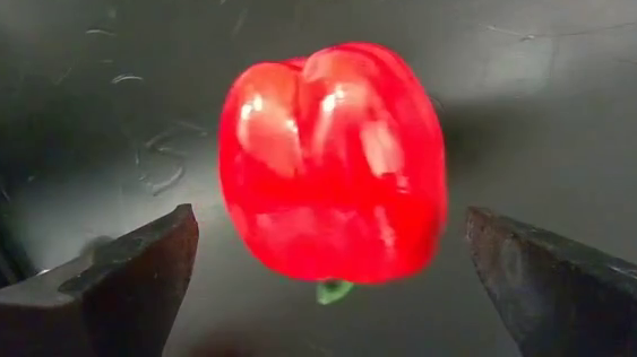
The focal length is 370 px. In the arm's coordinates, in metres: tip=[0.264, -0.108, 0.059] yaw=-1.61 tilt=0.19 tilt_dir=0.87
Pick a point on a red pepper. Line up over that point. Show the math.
Red pepper: at (330, 159)
Going straight down, the gripper lands at: (334, 220)
Gap right in the picture ~ -0.001 m
Gap up in the picture ~ 0.020 m
Picture right, in the arm's axes = (cos(yaw), sin(yaw)) = (cos(-1.61), sin(-1.61)) = (-0.039, -0.999)
Picture up, in the arm's axes = (-sin(yaw), cos(yaw)) = (0.999, -0.039)
Move = gap right * picture right + gap up * picture up = -0.001 * (-0.039, -0.999) + 0.020 * (0.999, -0.039) = (0.020, 0.000) m
Target = tip + move = (0.264, -0.108) + (0.020, 0.000) = (0.284, -0.108) m
Length of the move = sqrt(0.020**2 + 0.000**2) = 0.02000 m
Lined up before moving (within 0.02 m)? 0.02000 >= 0.02, so no
